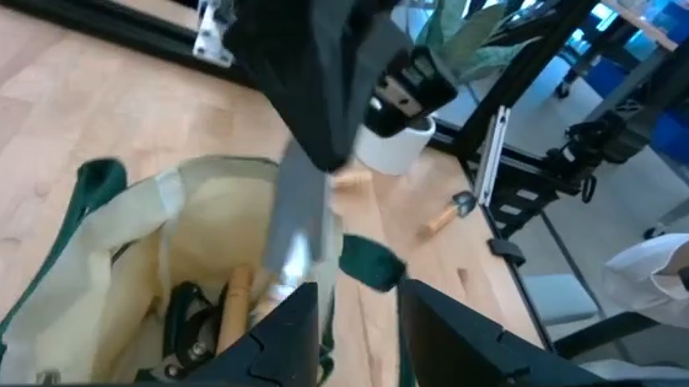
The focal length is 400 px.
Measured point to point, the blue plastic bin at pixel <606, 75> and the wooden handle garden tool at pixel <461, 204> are 356.8 cm apart.
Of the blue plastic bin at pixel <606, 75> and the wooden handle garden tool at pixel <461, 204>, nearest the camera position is the wooden handle garden tool.
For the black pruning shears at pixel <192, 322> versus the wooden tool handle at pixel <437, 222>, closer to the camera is the black pruning shears.
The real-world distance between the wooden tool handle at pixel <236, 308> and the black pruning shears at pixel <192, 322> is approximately 3.8 cm.
